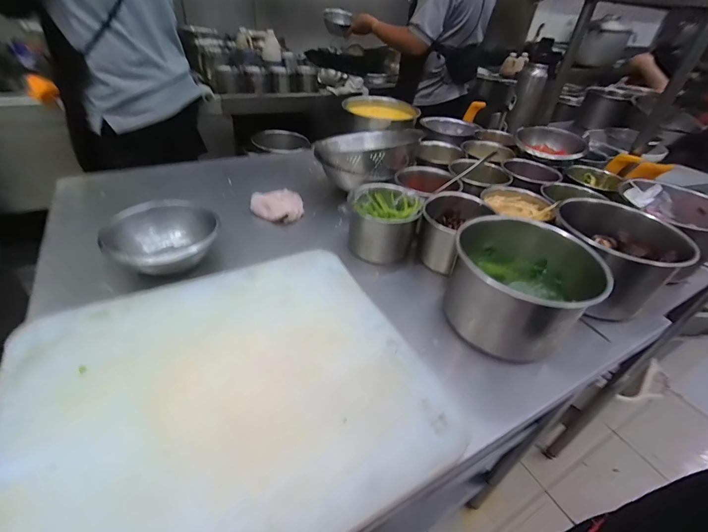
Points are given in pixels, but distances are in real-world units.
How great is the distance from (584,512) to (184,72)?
182.3 cm

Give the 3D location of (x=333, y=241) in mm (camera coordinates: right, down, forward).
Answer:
(-36, -42, 600)

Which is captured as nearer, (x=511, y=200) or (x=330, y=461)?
(x=330, y=461)

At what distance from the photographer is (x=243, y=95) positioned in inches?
58.31

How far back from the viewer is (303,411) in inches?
13.87

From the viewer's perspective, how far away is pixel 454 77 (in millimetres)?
1489

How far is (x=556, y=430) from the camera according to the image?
1.074 metres

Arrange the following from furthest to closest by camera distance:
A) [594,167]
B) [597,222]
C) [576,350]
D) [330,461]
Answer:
[594,167]
[597,222]
[576,350]
[330,461]

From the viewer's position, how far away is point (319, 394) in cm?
36.6

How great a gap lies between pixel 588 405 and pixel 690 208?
69.5 centimetres

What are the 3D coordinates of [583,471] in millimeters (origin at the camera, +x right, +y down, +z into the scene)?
(737, 661, 1105)

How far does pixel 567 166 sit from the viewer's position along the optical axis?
74.4 cm

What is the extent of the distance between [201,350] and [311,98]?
1.496 metres

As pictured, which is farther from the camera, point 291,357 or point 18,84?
point 18,84

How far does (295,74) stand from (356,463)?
1638 millimetres

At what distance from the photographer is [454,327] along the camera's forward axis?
45.7cm

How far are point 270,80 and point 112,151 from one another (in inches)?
27.99

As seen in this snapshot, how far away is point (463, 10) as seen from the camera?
1320 mm

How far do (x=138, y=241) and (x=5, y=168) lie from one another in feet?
4.276

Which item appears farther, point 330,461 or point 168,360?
point 168,360

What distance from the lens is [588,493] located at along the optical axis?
106.1 centimetres

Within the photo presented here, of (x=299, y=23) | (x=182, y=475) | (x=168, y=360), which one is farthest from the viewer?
(x=299, y=23)

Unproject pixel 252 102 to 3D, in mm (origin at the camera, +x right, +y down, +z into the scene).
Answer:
(-447, -715, 1509)
